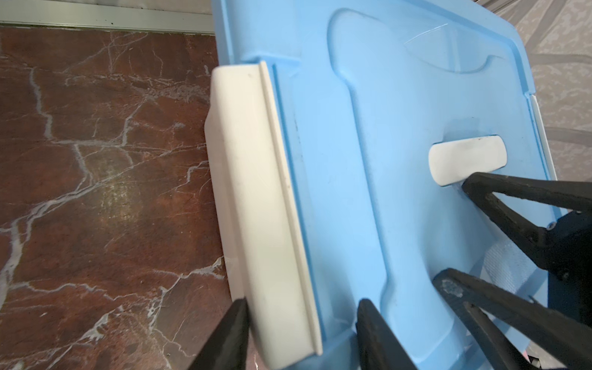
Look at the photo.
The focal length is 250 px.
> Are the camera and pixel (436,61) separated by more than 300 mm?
no
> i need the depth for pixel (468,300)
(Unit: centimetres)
I'd say 11.4 cm.
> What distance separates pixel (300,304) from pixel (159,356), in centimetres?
Estimated: 19.8 cm.
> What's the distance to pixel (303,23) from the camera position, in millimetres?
The depth is 102 mm.
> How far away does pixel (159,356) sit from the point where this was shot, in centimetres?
Looks like 21.7 cm.
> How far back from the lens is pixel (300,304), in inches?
About 3.3 in.
